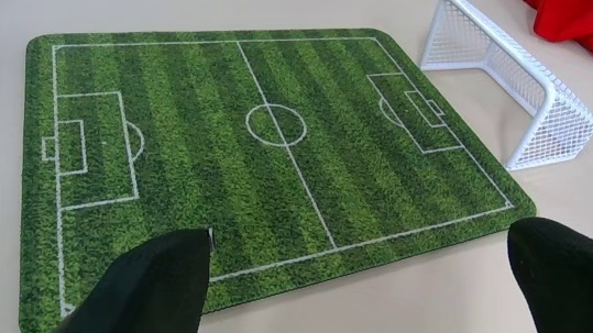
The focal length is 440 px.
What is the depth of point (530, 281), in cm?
9.1
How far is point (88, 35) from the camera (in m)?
0.261
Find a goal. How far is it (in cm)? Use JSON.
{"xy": [513, 75], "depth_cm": 32.4}
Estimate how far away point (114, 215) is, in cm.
18.1
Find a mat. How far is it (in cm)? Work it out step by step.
Pixel: (263, 152)
Opposite edges: (22, 192), (459, 116)
Span in pixels = √((459 - 22)² + (192 - 116)²) = 444 px
Real span ≈ 24.0 cm
Distance = focal length × real span / span in pixels = 440 × 24.0 / 444 = 23.8 cm
